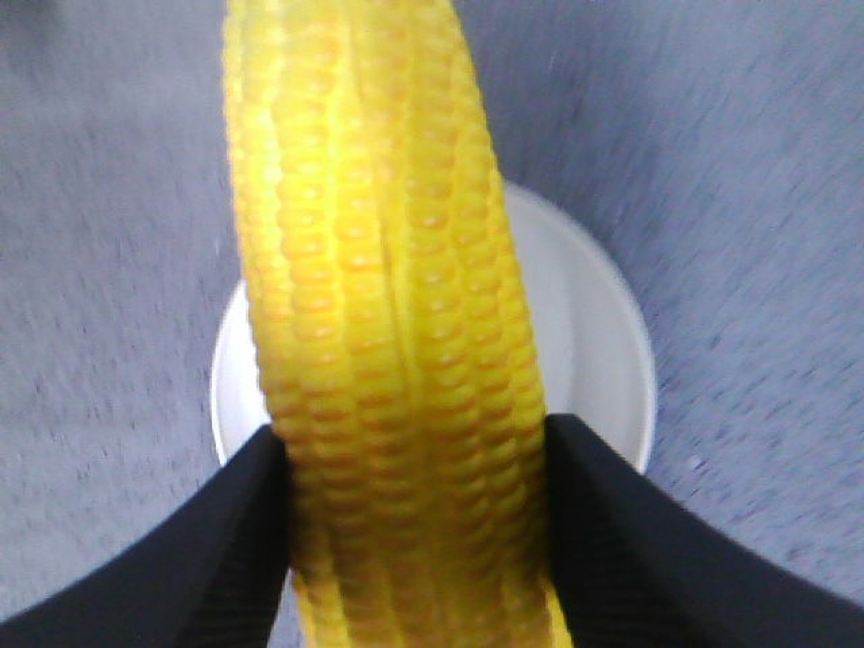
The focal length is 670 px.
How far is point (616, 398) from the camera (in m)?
0.26
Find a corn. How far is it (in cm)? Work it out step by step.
Pixel: (388, 311)
Endpoints: (257, 345), (524, 302)
Span in pixels = √((524 - 257)² + (345 - 302)²) = 270 px
Physical span ≈ 4.0 cm
Depth = focal length × physical span / span in pixels = 670 × 4.0 / 270 = 9.9 cm
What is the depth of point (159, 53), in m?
0.38
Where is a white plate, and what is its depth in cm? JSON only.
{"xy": [589, 327], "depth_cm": 26.8}
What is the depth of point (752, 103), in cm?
27.8
